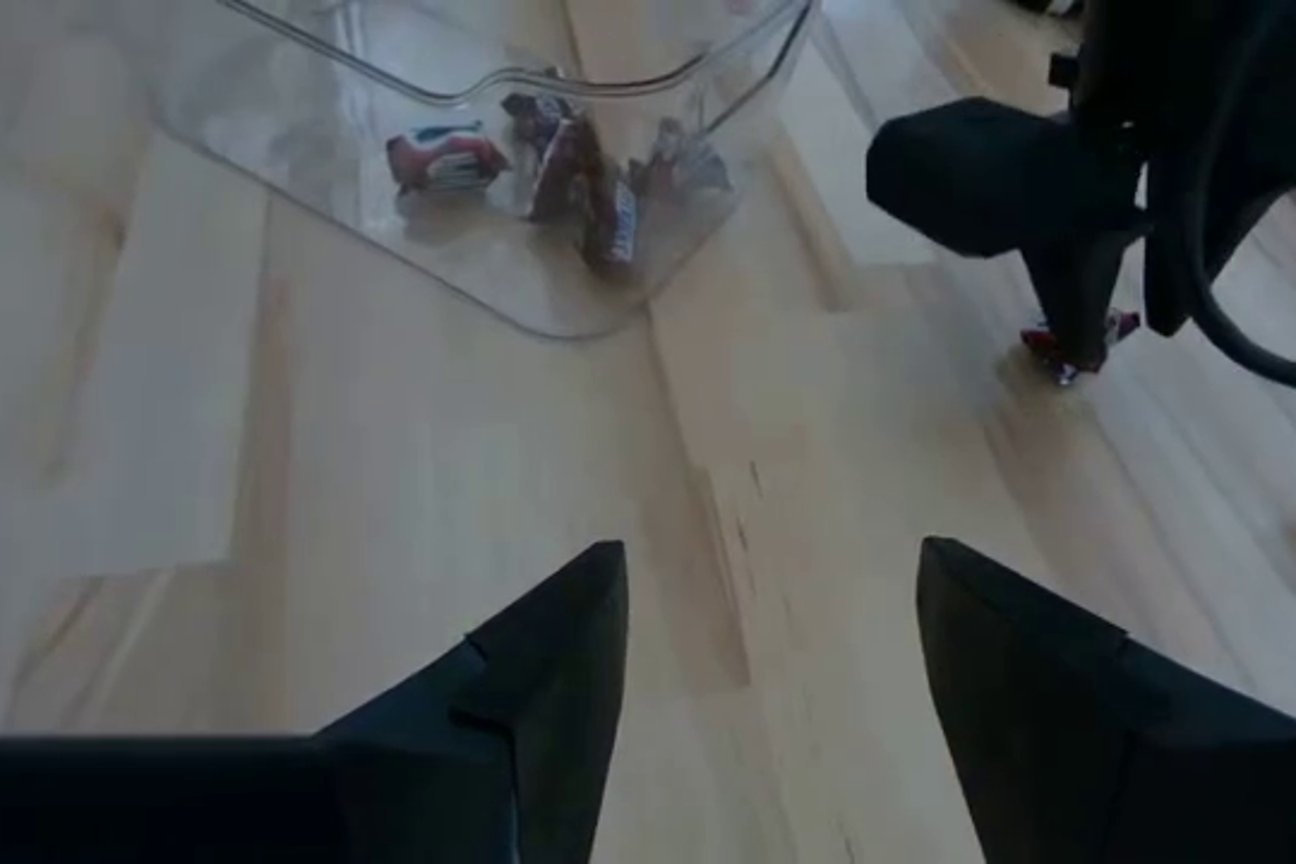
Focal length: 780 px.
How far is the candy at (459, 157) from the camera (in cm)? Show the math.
Physical size: about 4.4 cm
Opposite edges: (390, 164), (500, 153)
Apparent size = sqrt((500 - 390)^2 + (164 - 153)^2) = 111 px
Depth = focal length * physical size / apparent size = 780 * 4.4 / 111 = 30.9 cm
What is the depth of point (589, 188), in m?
0.313
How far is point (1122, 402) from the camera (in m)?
0.309
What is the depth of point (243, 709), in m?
0.195
